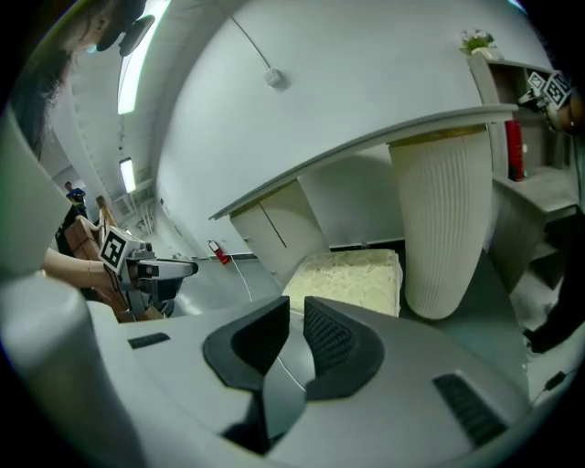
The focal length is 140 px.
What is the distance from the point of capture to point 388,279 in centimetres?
30.2

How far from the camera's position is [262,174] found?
3.176 ft

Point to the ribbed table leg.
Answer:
(443, 220)

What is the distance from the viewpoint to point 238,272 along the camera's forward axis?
5.527 ft

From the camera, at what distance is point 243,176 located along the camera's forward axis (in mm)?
1054

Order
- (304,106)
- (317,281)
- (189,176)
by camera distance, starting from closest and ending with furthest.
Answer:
1. (317,281)
2. (304,106)
3. (189,176)

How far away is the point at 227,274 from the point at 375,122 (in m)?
2.153

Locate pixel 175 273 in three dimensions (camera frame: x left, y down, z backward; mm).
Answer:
(201, 74, -186)

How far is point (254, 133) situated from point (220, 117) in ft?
1.203

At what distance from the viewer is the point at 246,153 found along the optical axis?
3.011ft

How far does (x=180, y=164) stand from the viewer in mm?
1330

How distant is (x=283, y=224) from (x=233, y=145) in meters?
0.830

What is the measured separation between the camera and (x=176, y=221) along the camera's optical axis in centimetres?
229.4

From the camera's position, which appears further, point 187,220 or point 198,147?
point 187,220

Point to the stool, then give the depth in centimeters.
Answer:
(352,273), 38.6 centimeters

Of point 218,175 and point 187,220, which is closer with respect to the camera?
point 218,175

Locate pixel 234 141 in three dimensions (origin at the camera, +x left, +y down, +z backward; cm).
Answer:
(44.9, -67.6, -89.8)

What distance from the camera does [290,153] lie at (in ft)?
2.631

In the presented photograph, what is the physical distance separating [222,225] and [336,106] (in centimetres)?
164.8
